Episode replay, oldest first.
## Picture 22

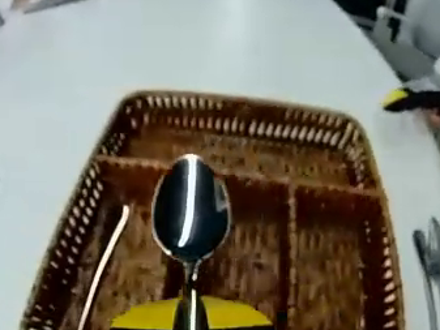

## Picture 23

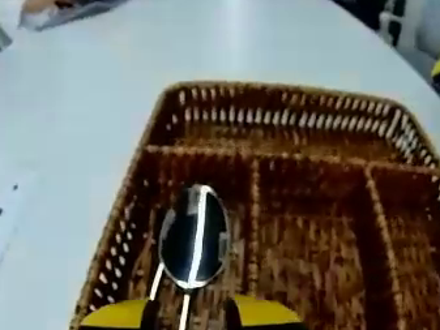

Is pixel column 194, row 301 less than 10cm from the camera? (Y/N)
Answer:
N
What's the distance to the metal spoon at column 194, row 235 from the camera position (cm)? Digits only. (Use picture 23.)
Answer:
16.1
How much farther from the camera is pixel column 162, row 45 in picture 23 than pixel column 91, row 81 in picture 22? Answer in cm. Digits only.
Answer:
9.7
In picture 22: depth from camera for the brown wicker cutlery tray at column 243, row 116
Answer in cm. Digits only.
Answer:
28.1
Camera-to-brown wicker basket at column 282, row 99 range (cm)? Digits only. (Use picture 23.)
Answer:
25.4
